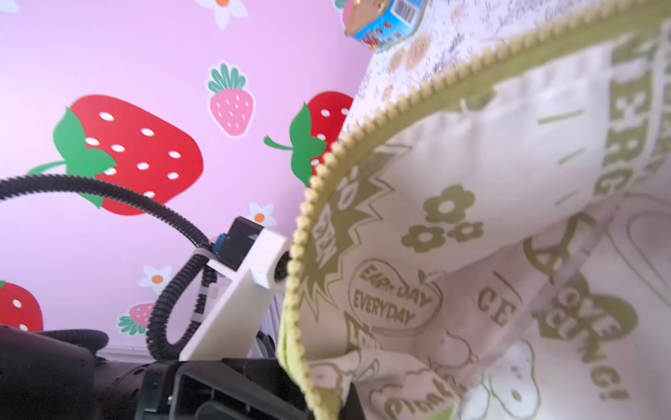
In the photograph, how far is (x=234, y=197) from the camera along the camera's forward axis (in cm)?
54.8

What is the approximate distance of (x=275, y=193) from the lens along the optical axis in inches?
22.38

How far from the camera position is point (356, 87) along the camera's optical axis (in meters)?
0.543

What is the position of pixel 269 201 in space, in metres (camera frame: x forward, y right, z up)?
(0.570, -0.123, 0.013)

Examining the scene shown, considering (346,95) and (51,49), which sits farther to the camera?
(346,95)

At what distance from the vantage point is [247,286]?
5.57 inches

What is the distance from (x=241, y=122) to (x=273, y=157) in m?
0.074

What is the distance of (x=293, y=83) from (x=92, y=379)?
0.462 meters

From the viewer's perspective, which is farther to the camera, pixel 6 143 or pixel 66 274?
pixel 66 274

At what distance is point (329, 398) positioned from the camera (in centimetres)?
7.6

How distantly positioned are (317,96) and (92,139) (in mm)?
341

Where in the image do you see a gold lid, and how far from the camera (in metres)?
[376,0], 0.374 metres

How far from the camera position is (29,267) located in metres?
0.483

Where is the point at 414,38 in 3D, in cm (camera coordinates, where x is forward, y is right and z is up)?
(37.5, 9.4, 19.0)

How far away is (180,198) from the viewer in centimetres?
51.9

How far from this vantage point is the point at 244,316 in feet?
0.474

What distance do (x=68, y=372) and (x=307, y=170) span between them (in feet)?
1.542

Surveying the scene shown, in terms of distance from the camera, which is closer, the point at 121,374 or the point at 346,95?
the point at 121,374
